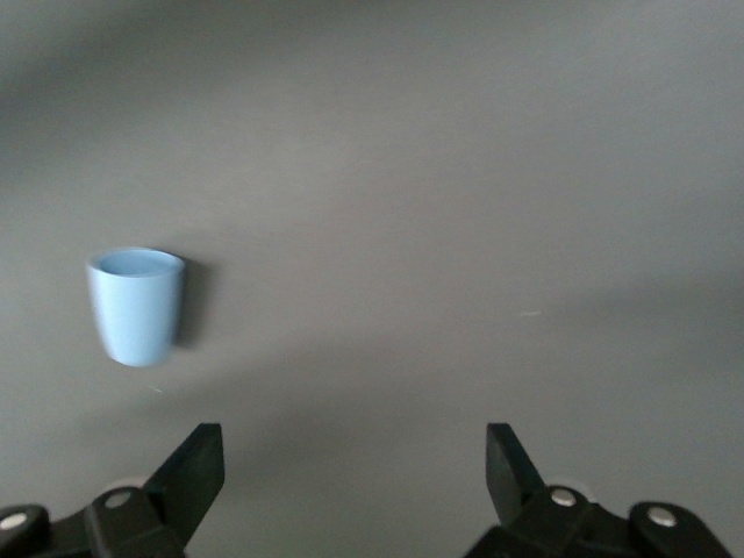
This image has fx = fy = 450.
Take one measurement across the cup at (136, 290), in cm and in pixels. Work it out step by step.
True span ≈ 12.7 cm
Endpoints: (136, 248), (136, 365)
Apparent span = 365 − 248 = 117 px
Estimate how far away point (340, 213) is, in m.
0.431
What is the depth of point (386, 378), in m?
0.459
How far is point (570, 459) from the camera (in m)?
0.436
